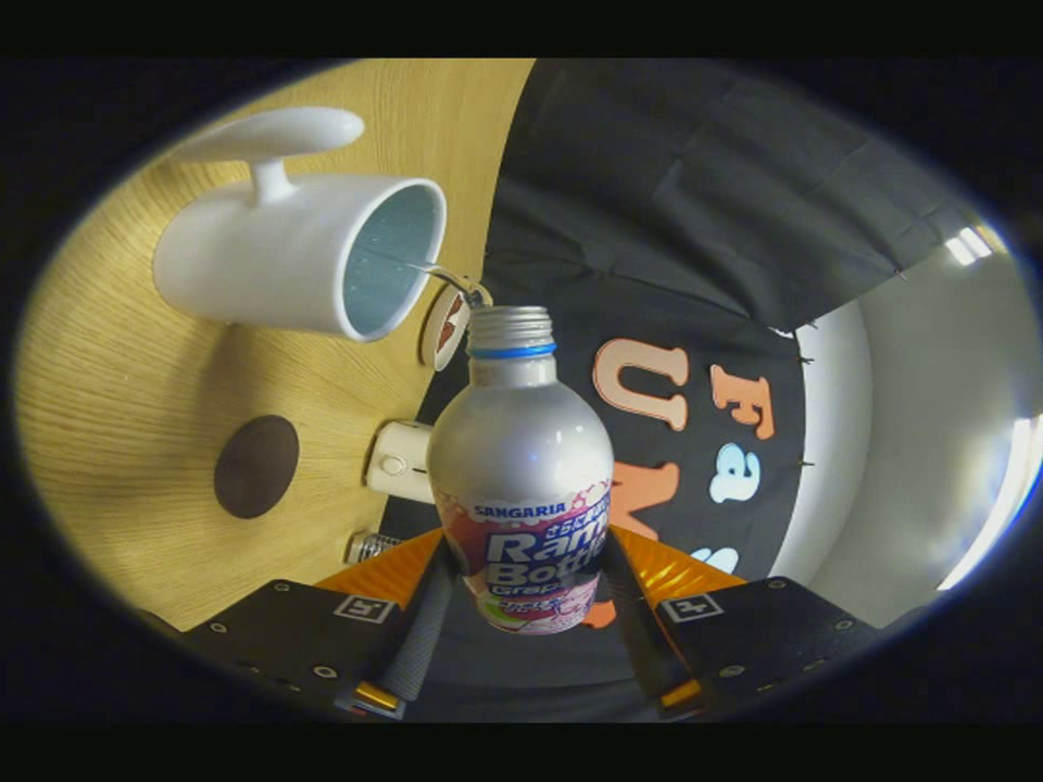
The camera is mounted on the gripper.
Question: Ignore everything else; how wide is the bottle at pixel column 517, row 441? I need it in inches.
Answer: 2.3 in.

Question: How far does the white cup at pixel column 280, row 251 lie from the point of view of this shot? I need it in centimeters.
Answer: 7.1 cm.

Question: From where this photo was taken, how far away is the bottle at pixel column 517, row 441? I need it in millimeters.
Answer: 97 mm.

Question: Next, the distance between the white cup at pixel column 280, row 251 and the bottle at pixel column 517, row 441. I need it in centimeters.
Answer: 9.1 cm.

